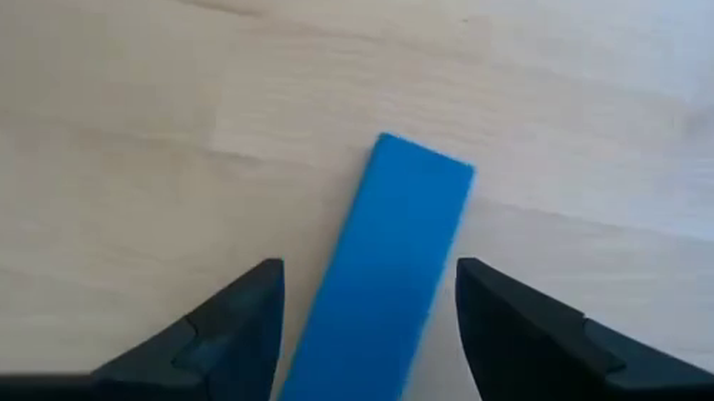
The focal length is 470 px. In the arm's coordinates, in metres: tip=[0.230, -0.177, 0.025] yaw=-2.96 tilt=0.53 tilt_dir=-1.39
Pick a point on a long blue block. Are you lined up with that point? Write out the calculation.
Long blue block: pixel (395, 261)
Where the gripper would land: (369, 284)
Gap right in the picture ~ 0.007 m
Gap up in the picture ~ 0.007 m
Picture right, in the arm's axes = (cos(yaw), sin(yaw)) = (cos(-2.96), sin(-2.96)) = (-0.984, -0.181)
Picture up, in the arm's axes = (-sin(yaw), cos(yaw)) = (0.181, -0.984)
Move = gap right * picture right + gap up * picture up = 0.007 * (-0.984, -0.181) + 0.007 * (0.181, -0.984) = (-0.006, -0.008) m
Target = tip + move = (0.230, -0.177) + (-0.006, -0.008) = (0.224, -0.185) m
Length of the move = sqrt((-0.006)**2 + (-0.008)**2) = 0.010 m
Lined up (within 0.02 m)? 0.010 < 0.02, so yes
